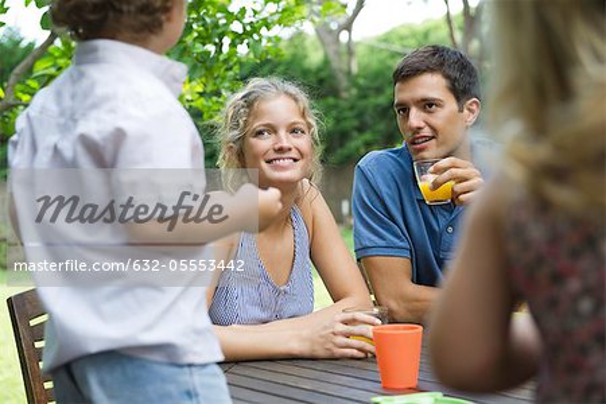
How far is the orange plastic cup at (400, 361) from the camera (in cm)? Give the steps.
Endpoints: (397, 324), (397, 390)
Real size ≈ 13.2 cm
Size in pixels = 390 - 324 = 66 px
Focal length ≈ 840 px
Depth = focal length · real size / size in pixels = 840 · 13.2 / 66 = 168.0 cm
